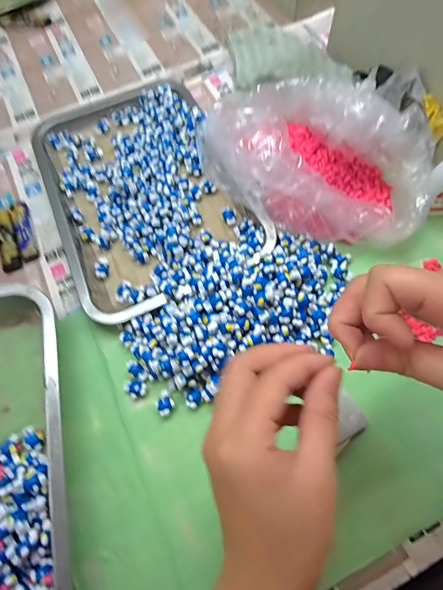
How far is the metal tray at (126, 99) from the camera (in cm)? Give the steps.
Endpoints: (68, 109), (165, 304)
True span ≈ 25.7 cm
Span in the image = √((165 - 68)² + (304 - 109)²) = 218 px
Focal length ≈ 350 px
Distance = focal length × true span / span in the image = 350 × 25.7 / 218 = 41.3 cm
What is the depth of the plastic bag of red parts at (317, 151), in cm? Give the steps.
Endpoints: (200, 155), (432, 155)
True span ≈ 24.8 cm
Span in the image = 432 - 200 = 232 px
Distance = focal length × true span / span in the image = 350 × 24.8 / 232 = 37.4 cm
